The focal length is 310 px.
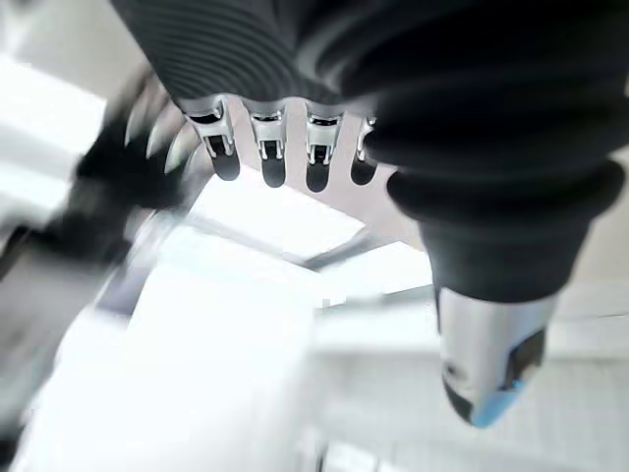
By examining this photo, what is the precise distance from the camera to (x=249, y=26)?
65 millimetres

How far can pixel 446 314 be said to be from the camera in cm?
7.7

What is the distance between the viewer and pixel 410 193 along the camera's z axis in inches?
2.45

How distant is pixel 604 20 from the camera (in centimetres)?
3.8

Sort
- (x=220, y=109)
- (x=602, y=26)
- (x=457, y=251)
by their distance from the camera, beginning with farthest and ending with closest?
(x=220, y=109)
(x=457, y=251)
(x=602, y=26)

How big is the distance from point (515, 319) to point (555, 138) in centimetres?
4.0

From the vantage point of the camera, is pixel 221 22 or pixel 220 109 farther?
pixel 220 109

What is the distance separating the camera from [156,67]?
8.4cm

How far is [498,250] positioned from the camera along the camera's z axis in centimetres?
5.8

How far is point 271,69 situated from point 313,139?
73mm

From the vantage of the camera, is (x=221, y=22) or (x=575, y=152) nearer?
(x=575, y=152)

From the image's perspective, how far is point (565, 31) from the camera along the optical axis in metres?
0.040

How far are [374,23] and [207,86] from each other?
0.058m

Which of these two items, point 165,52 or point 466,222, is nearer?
point 466,222

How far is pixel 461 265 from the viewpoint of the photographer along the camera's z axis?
0.064 metres

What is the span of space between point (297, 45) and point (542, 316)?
7.9 centimetres

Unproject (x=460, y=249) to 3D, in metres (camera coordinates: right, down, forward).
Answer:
(0.028, -0.001, 0.061)

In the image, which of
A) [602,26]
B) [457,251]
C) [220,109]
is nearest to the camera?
[602,26]

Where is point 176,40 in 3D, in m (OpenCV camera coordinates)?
(-0.035, -0.051, 0.074)

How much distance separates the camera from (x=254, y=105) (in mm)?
100

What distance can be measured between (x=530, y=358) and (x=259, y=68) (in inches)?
4.29

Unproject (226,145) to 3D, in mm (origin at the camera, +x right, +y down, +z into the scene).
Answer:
(-59, -67, 190)
